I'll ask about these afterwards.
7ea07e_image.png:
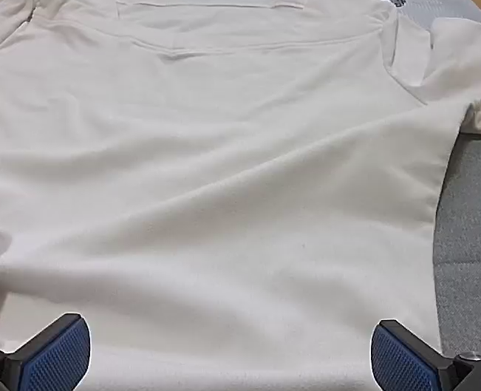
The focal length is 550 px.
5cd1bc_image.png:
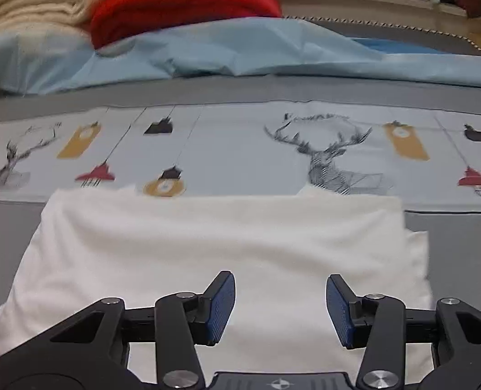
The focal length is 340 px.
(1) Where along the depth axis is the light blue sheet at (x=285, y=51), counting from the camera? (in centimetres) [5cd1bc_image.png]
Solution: 77.3 cm
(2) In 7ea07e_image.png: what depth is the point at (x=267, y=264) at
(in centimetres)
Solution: 32.5 cm
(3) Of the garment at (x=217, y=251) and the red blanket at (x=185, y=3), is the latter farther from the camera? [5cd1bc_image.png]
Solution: yes
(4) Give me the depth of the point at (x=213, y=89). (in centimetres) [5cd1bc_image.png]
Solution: 75.6 cm
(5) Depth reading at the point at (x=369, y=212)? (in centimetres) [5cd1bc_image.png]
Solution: 38.9 cm
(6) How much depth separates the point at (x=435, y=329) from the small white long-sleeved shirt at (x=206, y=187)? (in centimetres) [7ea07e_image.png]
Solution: 6.8 cm
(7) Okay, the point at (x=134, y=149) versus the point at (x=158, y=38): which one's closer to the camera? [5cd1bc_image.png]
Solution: the point at (x=134, y=149)
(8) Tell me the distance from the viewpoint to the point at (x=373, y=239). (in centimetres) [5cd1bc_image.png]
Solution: 36.1 cm
